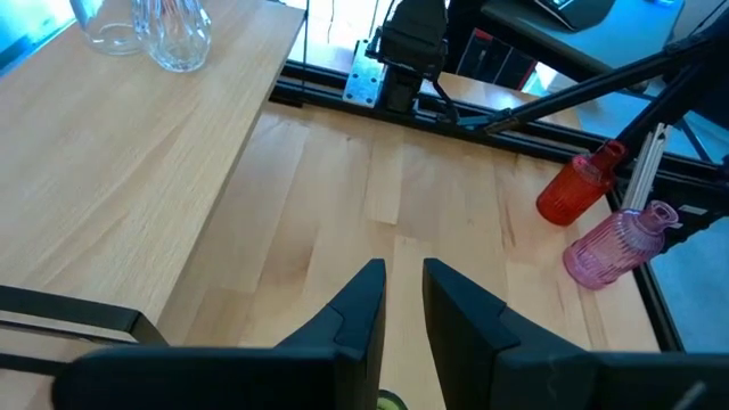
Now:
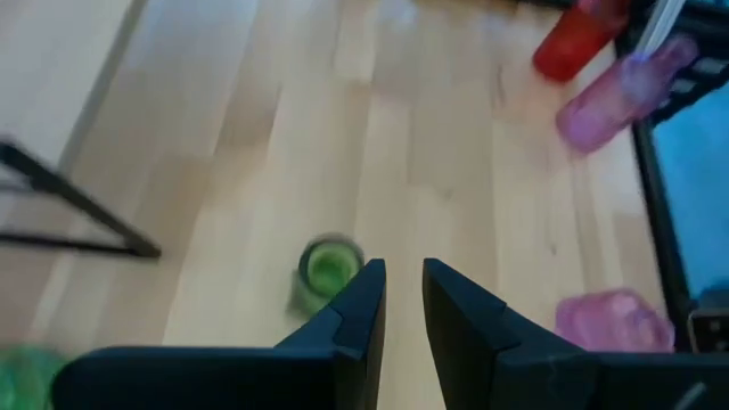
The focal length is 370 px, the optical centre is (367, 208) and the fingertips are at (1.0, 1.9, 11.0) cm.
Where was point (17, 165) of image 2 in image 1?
[136, 334]
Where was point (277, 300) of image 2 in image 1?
out of view
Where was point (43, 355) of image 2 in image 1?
out of view
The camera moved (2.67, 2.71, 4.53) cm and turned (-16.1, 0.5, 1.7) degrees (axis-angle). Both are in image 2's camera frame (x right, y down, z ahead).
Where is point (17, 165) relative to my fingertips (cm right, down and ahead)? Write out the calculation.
Same point in image 1: (136, 334)
Lens distortion: small
Corrected for the turn = (136, 334) rotated by (16.1, -0.5, -1.7) degrees = (146, 232)
Shift in x = 146 - 17 = 129 px
Pixels from centre = 146 - 367 = -221 px
Depth = (focal length · move right - pixels from centre · move ahead) / shift = (370 · 2.67 - (-221) · 4.53) / 129 = (987.9 - (-1001.13)) / 129 = 1989.03 / 129 = 15.4 cm
Right of the camera ≈ -14.8 cm
Down from the camera ≈ -1.8 cm
Offset = (right, down, depth) - fingertips = (-14.8, -1.8, 15.4) - (1.0, 1.9, 11.0) = (-15.8, -3.7, 4.4) cm
If I closed now, would that point be between the fingertips? no
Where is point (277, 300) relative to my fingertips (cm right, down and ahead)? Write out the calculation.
Same point in image 1: out of view, so can't triangulate
Estimated depth ≈ 30.9 cm
Right of the camera = (x - centre x) · depth / focal length = (277 - 367) · 30.9 / 370 = -7.5 cm
Down from the camera = (y - centre y) · depth / focal length = (300 - 208) · 30.9 / 370 = 7.7 cm
Offset = (right, down, depth) - fingertips = (-7.5, 7.7, 30.9) - (1.0, 1.9, 11.0) = (-8.5, 5.8, 19.9) cm
If I closed now, would that point be between the fingertips? no
